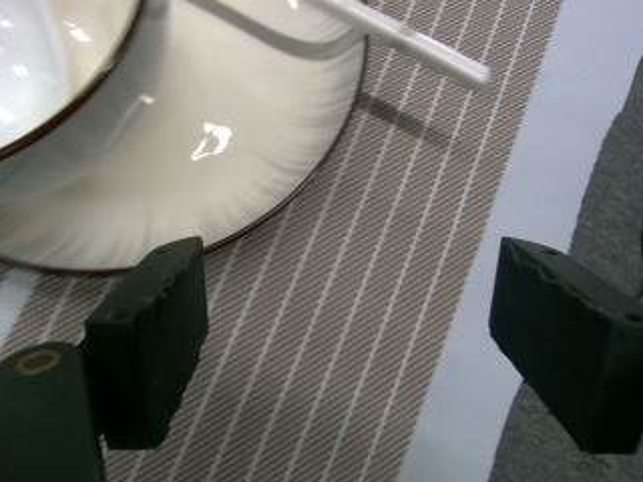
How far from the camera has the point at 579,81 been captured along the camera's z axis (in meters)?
0.197

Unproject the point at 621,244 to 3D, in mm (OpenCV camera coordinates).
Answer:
(610, 6, 897)

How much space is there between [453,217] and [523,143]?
0.047 m

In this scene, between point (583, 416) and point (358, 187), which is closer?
point (583, 416)

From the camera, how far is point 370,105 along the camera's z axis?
185mm

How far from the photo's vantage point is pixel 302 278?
171 mm

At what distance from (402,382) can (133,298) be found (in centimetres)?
12.3

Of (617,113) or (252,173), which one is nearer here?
(252,173)

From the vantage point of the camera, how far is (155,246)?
150mm

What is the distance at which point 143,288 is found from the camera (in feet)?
0.247

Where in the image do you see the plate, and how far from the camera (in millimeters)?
(218, 171), 166 millimeters

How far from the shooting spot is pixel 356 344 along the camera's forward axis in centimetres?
16.8

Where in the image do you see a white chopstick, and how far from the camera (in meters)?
(418, 47), 0.150 meters

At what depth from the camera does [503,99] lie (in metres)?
0.192

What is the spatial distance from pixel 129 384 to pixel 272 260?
104 mm

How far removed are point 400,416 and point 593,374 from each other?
0.347ft

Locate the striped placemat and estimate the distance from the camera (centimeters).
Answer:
[338,250], 17.4 centimeters

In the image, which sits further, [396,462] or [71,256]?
[396,462]

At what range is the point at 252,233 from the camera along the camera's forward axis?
0.171 meters

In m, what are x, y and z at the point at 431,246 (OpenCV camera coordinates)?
(0.044, 0.002, 0.178)
